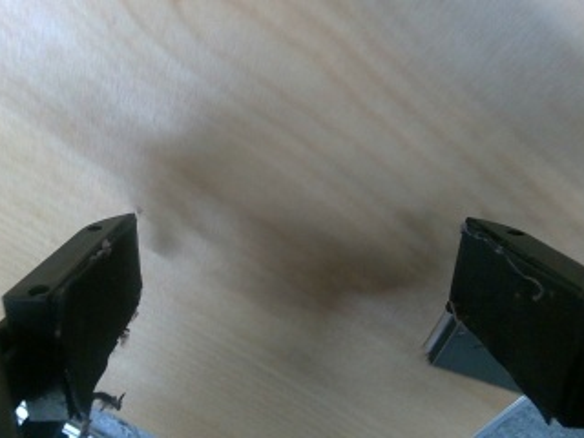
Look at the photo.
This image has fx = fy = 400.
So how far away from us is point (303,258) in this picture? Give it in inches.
approximately 4.5 inches
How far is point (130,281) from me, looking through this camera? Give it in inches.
approximately 3.4 inches
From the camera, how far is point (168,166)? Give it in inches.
approximately 4.1 inches
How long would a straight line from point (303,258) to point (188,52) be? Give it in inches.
approximately 2.4 inches
